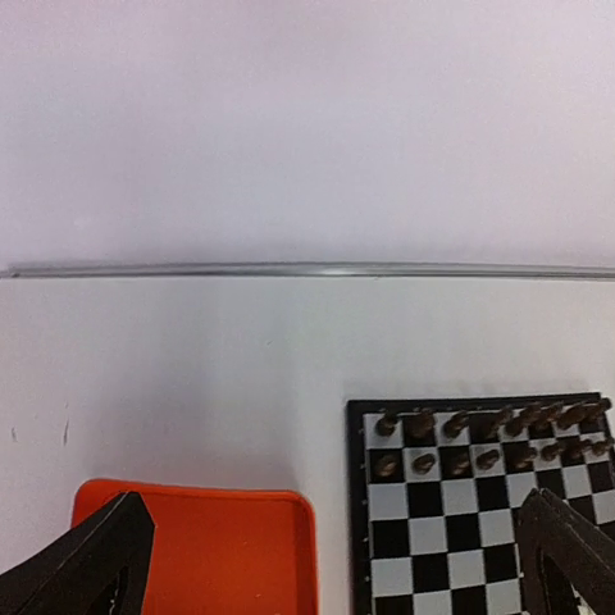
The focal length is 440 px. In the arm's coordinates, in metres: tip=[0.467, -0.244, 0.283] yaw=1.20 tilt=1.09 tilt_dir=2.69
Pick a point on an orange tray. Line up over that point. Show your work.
Orange tray: pixel (233, 551)
Where the gripper would land: (284, 565)
Offset right in the picture ≈ -0.041 m
Offset up in the picture ≈ 0.010 m
Picture right, in the arm's axes = (cos(yaw), sin(yaw)) = (cos(1.20), sin(1.20)) = (0.362, 0.932)
Picture up, in the arm's axes = (-sin(yaw), cos(yaw)) = (-0.932, 0.362)
Move = offset right × picture right + offset up × picture up = -0.041 × (0.362, 0.932) + 0.010 × (-0.932, 0.362) = (-0.024, -0.035) m
New position = tip + move = (0.467, -0.244) + (-0.024, -0.035) = (0.443, -0.279) m
Length of the move = √((-0.024)² + (-0.035)²) = 0.042 m
Lined up before moving (within 0.02 m)? 0.042 ≥ 0.02, so no
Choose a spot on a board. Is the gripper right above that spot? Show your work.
Board: pixel (436, 551)
Where the gripper would land: (284, 565)
Offset right in the picture ≈ 0.123 m
Offset up in the picture ≈ 0.010 m
Picture right, in the arm's axes = (cos(yaw), sin(yaw)) = (cos(1.20), sin(1.20)) = (0.362, 0.932)
Picture up, in the arm's axes = (-sin(yaw), cos(yaw)) = (-0.932, 0.362)
Move = offset right × picture right + offset up × picture up = 0.123 × (0.362, 0.932) + 0.010 × (-0.932, 0.362) = (0.035, 0.118) m
New position = tip + move = (0.467, -0.244) + (0.035, 0.118) = (0.502, -0.126) m
Length of the move = √(0.035² + 0.118²) = 0.123 m
Lined up (within 0.02 m)? 0.123 ≥ 0.02, so no
